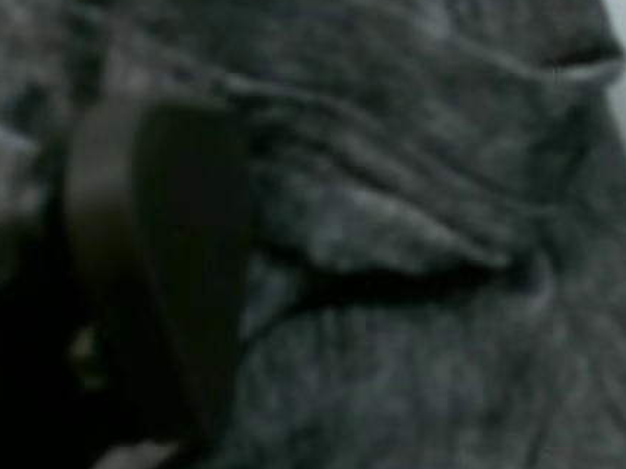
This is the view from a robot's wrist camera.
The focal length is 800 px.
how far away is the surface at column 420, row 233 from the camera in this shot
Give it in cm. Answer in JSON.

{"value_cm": 10.0}

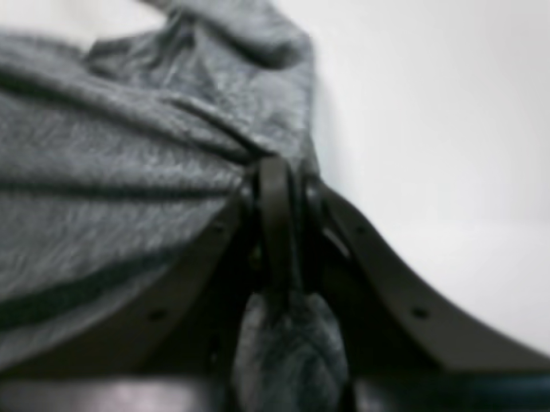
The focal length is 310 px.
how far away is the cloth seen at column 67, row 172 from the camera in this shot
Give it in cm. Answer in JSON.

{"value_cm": 16.1}

